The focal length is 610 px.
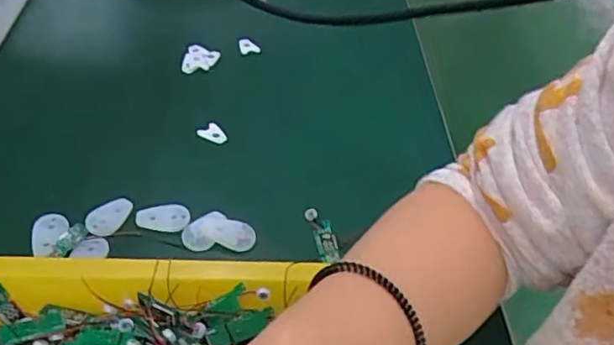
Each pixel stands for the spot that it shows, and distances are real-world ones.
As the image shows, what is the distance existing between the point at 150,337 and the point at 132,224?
12.2cm

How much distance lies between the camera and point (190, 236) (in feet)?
1.319

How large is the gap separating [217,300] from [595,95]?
20.6 cm

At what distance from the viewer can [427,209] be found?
13.06 inches

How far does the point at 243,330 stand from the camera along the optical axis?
1.065ft

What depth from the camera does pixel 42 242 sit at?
0.382 meters

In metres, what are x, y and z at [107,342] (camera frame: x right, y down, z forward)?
(-0.104, 0.088, 0.305)

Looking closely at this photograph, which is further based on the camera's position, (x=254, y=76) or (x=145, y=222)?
(x=254, y=76)

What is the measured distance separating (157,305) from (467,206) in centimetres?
17.5

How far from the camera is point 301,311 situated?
0.242 m

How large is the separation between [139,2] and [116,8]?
0.030 meters

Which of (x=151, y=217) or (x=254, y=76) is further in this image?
(x=254, y=76)

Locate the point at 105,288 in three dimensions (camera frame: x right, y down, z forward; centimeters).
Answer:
(-11.4, 6.5, 33.2)

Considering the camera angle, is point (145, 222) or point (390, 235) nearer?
point (390, 235)

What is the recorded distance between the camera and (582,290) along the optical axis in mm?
282

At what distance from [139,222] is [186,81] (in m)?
0.186

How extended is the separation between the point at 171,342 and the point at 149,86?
29.6 cm

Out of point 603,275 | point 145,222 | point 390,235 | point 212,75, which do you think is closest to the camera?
point 603,275

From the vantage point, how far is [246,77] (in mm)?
579

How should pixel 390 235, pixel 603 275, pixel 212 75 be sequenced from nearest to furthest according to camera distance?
1. pixel 603 275
2. pixel 390 235
3. pixel 212 75

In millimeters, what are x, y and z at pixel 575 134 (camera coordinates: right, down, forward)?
(113, -16, 278)

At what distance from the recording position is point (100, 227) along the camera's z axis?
39.7cm

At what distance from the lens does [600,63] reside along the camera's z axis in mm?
278
